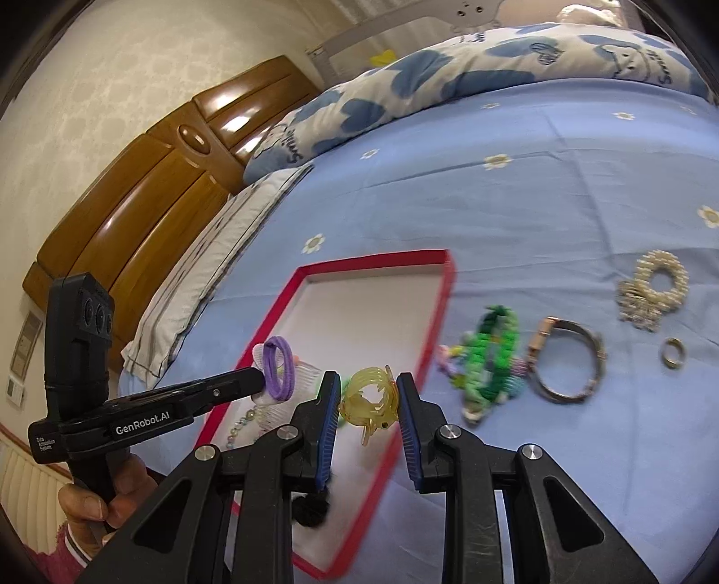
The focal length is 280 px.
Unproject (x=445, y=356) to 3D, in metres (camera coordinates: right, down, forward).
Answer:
(0.061, 0.037, 0.206)

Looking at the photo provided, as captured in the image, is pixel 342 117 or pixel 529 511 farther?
pixel 342 117

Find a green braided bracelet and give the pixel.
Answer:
(491, 355)

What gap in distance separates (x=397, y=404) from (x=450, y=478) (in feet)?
0.181

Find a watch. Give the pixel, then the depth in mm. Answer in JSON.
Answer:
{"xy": [569, 358], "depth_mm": 155}

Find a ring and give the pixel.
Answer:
[673,353]

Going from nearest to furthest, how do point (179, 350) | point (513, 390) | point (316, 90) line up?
point (513, 390)
point (179, 350)
point (316, 90)

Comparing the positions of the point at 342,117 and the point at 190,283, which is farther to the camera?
the point at 342,117

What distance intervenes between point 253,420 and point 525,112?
0.696 meters

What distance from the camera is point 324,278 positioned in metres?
0.361

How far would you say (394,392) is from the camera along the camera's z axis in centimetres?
11.7

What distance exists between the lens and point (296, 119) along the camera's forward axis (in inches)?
32.16

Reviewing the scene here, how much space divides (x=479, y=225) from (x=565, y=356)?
0.177 metres

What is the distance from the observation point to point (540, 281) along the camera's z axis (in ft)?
0.666

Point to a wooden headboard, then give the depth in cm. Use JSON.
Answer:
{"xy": [148, 188], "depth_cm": 71.3}

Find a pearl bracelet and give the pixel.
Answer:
[654, 287]

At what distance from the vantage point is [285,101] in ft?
3.750

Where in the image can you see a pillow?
(493,59)

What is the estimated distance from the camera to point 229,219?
66.2 cm

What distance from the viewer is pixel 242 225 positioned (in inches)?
25.44

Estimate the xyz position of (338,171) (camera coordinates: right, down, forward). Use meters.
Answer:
(-0.067, -0.336, 0.619)

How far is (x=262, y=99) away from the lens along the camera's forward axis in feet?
3.421

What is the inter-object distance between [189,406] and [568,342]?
0.252 m
